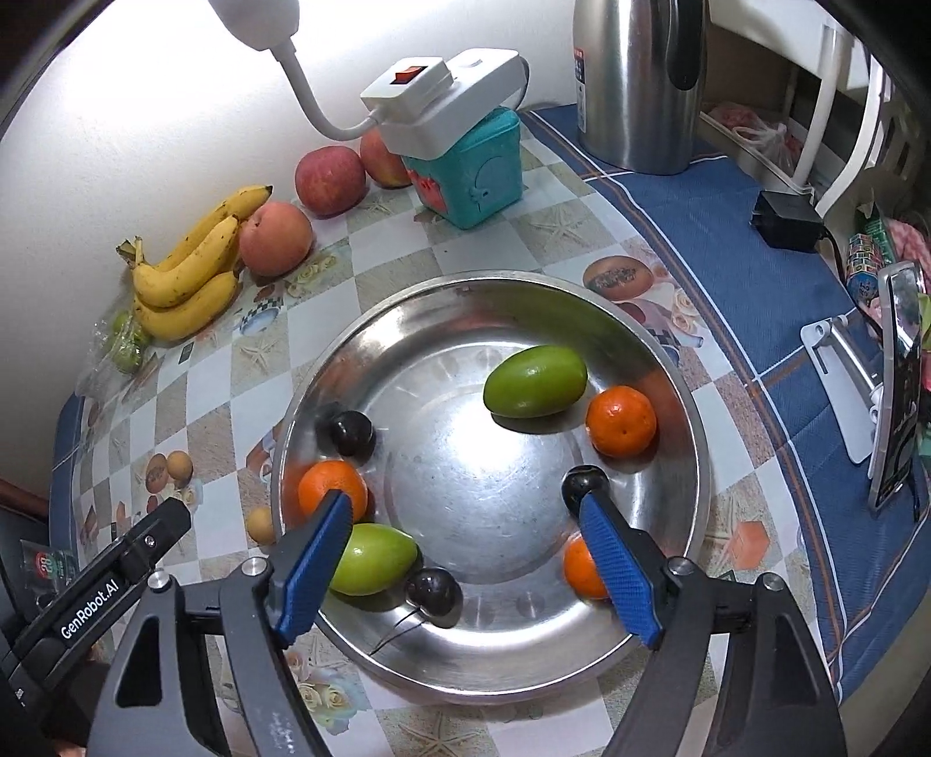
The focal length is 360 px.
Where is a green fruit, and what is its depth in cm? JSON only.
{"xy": [541, 379], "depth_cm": 17.5}
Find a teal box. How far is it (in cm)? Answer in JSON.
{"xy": [473, 180], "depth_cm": 22.1}
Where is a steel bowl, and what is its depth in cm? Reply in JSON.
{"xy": [466, 482], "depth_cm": 19.6}
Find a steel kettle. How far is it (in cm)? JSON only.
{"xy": [654, 135], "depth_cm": 22.4}
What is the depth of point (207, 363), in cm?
27.6
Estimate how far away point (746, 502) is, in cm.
15.3
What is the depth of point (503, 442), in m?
0.20
